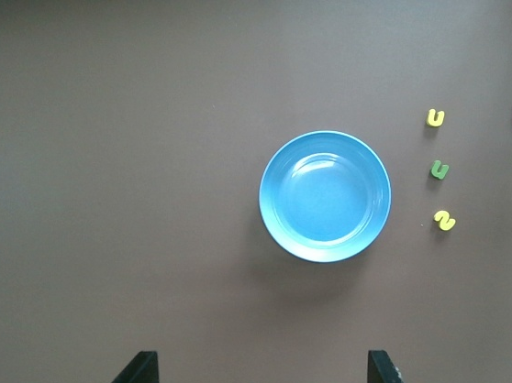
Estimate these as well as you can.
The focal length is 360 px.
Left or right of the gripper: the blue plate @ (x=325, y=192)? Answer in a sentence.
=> Relative to the gripper, the blue plate is on the right.
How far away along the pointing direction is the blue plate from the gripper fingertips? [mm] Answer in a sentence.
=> Only counting the approach direction, the blue plate is forward of the fingertip plane by 394 mm.
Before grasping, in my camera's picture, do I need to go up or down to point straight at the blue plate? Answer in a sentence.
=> To be aimed dead at the blue plate, I should move in my camera view up.
